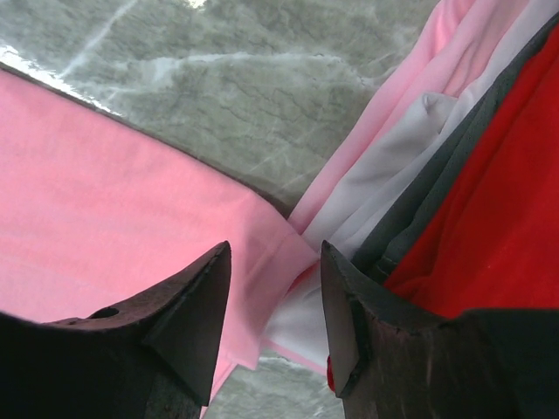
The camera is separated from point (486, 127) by 4.6 inches.
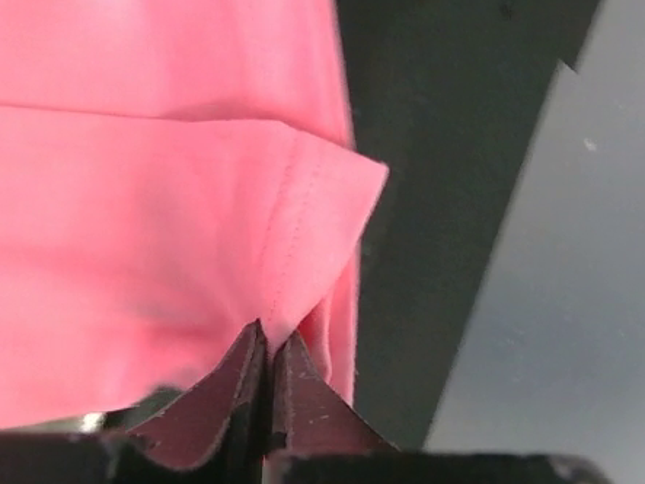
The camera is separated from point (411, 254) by 8.2 inches.
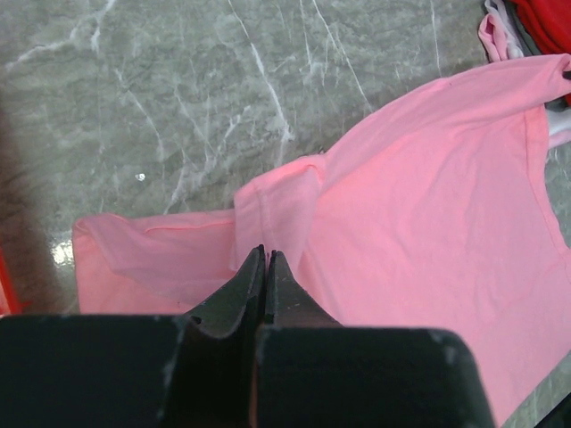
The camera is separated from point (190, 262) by 11.5 inches.
